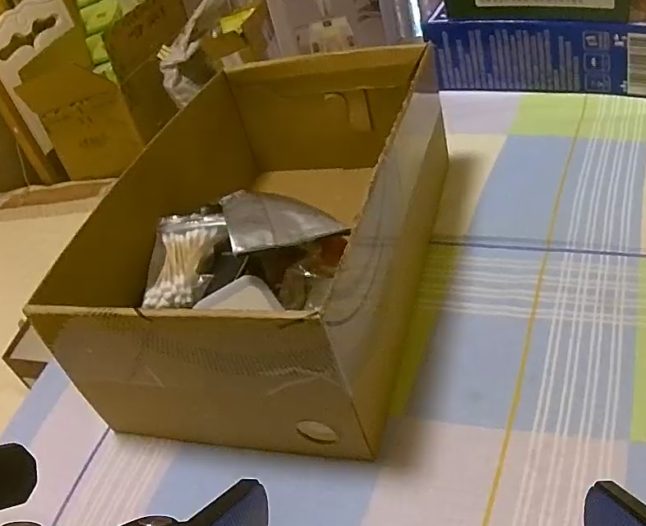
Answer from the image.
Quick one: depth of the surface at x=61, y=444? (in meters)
0.447 m

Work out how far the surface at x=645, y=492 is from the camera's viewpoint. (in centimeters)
29.5 cm

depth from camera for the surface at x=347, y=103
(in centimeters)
57.4 cm

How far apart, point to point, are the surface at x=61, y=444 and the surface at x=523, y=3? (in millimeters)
614 mm

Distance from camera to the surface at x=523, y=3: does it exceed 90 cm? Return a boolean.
false

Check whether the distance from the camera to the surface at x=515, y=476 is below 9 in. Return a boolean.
false

